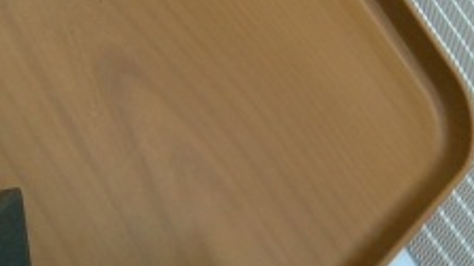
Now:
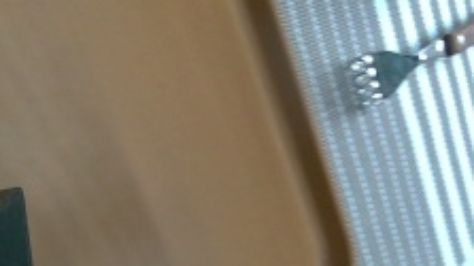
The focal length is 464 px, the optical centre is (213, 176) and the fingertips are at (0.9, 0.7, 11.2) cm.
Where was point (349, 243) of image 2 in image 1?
[467, 97]
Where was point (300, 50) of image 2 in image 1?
out of view
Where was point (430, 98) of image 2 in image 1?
out of view
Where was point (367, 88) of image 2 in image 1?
out of view
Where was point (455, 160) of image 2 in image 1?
out of view
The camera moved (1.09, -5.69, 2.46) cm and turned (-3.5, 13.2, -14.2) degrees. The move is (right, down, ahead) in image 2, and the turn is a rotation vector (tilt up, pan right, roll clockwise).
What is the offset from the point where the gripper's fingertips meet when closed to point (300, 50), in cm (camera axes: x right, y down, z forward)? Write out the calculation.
In image 1: out of view, so can't triangulate
Estimated depth ≈ 19.2 cm
Right of the camera = (x - centre x) · depth / focal length = (300 - 213) · 19.2 / 464 = 3.6 cm
Down from the camera = (y - centre y) · depth / focal length = (50 - 176) · 19.2 / 464 = -5.2 cm
From the fingertips = (right, down, depth) - fingertips = (3.6, -5.2, 19.2) - (0.9, 0.7, 11.2) = (2.7, -5.9, 8.0) cm
Would the fingertips close on that exact spot? no
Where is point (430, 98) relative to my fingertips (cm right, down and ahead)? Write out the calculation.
In image 1: out of view, so can't triangulate
Estimated depth ≈ 25.8 cm
Right of the camera = (x - centre x) · depth / focal length = (430 - 213) · 25.8 / 464 = 12.1 cm
Down from the camera = (y - centre y) · depth / focal length = (98 - 176) · 25.8 / 464 = -4.3 cm
From the fingertips = (right, down, depth) - fingertips = (12.1, -4.3, 25.8) - (0.9, 0.7, 11.2) = (11.2, -5.0, 14.6) cm
Would the fingertips close on that exact spot? no
